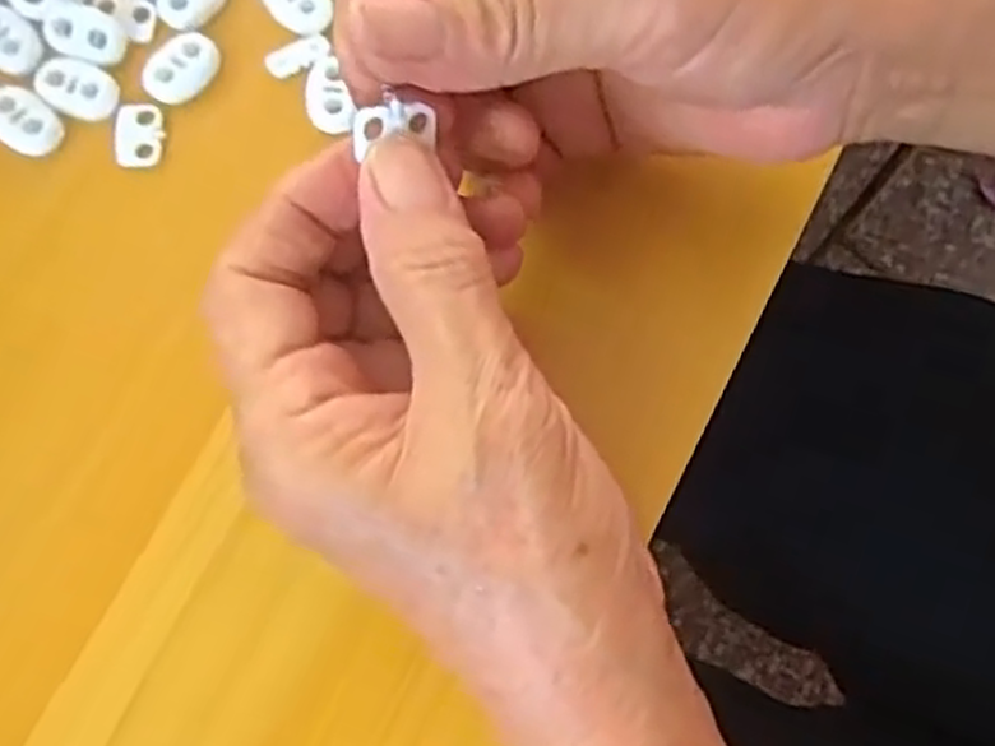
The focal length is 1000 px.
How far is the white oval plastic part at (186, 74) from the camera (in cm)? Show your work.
Edge pixels: (143, 69), (219, 69)
True size ≈ 2.1 cm
Apparent size = 219 − 143 = 76 px
Depth = focal length × true size / apparent size = 1000 × 2.1 / 76 = 27.6 cm
